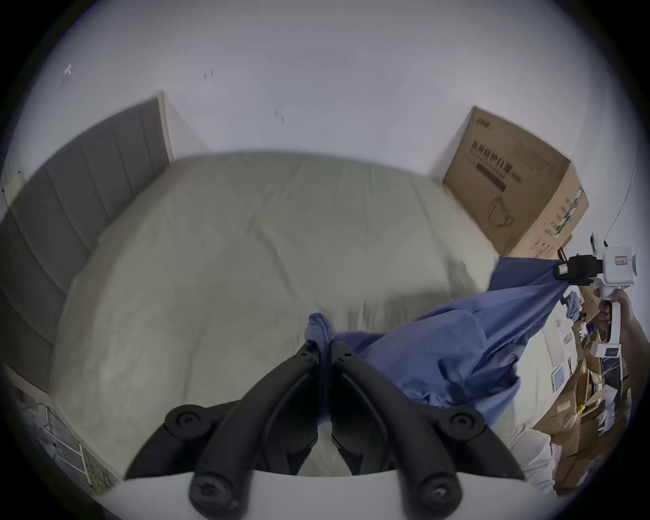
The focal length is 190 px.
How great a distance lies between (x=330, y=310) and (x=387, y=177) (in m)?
0.664

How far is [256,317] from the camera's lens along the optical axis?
0.304 metres

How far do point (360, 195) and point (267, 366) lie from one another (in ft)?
1.814

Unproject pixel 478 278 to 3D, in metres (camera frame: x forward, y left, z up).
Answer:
(0.448, -0.448, -0.051)

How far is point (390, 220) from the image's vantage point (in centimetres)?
54.0

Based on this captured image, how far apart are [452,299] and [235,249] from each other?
1.660 feet

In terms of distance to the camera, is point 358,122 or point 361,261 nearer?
point 361,261

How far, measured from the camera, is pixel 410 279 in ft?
1.332

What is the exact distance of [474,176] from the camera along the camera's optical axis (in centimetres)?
69.1

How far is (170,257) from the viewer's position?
1.129ft

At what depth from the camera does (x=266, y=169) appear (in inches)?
25.34

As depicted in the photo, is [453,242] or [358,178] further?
[358,178]

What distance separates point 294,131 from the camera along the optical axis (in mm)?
732

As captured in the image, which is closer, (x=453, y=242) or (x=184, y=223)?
(x=184, y=223)

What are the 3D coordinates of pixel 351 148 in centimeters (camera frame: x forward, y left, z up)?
(81.0, -12.2, 53.4)

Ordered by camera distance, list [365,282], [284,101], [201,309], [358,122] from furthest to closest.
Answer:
[358,122] → [284,101] → [365,282] → [201,309]

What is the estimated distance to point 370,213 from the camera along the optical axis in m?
0.541

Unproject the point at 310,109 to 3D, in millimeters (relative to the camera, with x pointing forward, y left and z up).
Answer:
(661, 64, 650)

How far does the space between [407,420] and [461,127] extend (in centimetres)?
119.1

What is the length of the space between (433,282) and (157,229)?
0.733 meters

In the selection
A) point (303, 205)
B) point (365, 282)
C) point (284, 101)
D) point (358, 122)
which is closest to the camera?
point (365, 282)

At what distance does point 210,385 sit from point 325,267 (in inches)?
11.90

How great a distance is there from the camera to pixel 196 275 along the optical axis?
331 mm
